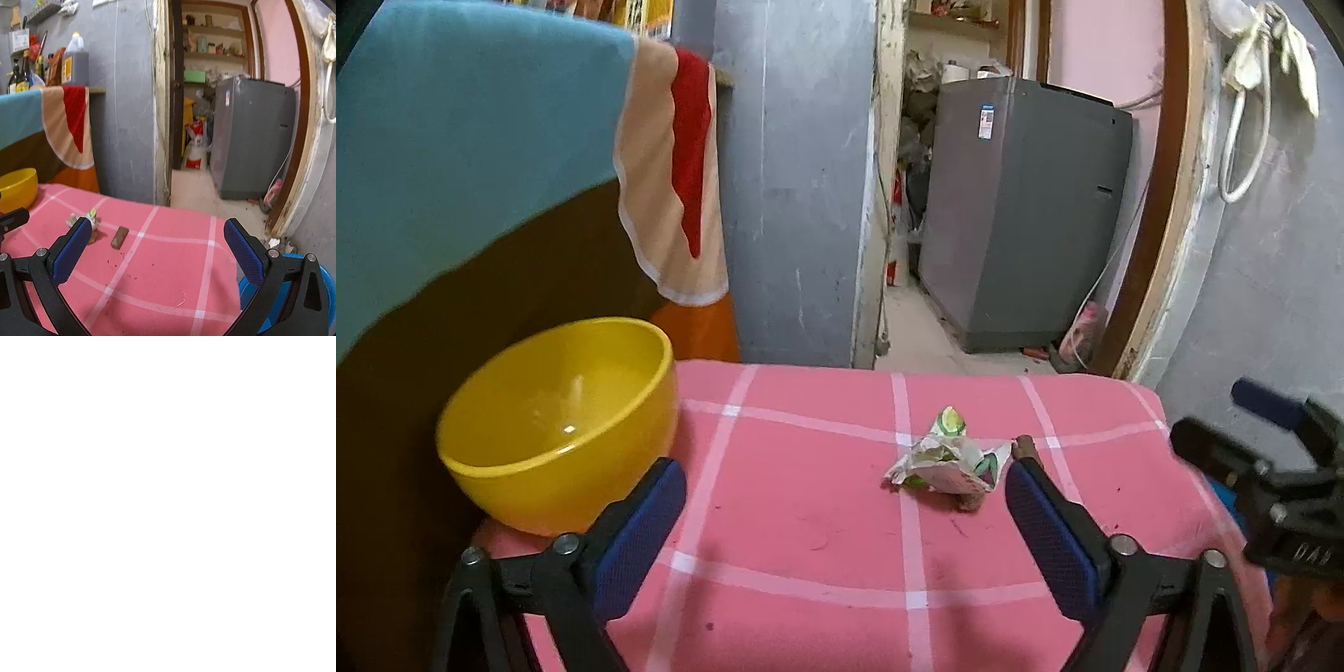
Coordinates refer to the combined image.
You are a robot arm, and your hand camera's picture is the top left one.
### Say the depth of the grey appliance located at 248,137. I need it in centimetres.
84.8

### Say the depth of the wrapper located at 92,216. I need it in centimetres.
21.1

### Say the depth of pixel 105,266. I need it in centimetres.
15.8

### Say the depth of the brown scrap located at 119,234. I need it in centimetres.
20.1

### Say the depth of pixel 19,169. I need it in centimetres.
25.5

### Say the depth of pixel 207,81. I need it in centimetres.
138.1

